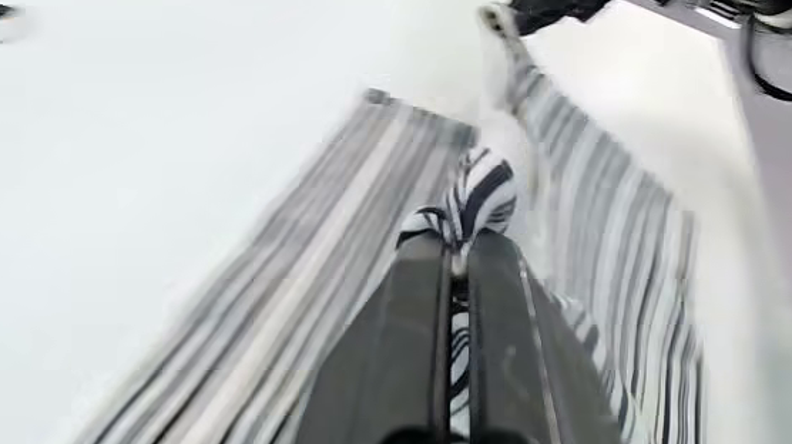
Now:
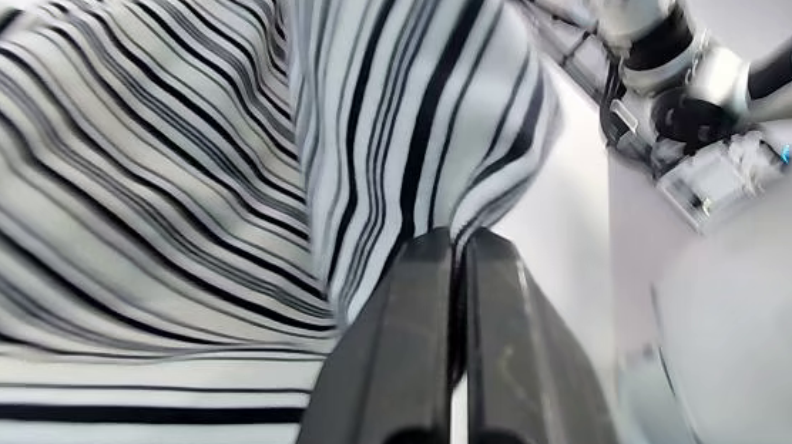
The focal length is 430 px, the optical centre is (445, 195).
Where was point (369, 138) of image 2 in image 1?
hidden
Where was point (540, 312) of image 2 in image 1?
on the gripper
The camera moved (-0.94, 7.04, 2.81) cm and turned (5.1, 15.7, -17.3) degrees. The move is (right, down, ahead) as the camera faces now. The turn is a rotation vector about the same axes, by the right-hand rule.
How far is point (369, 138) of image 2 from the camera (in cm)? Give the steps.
Same point in image 1: hidden, so can't triangulate
Estimated depth ~ 10.8 cm
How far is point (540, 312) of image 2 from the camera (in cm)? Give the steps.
Same point in image 1: it moves with the camera, so can't triangulate
Estimated depth ~ 6.7 cm
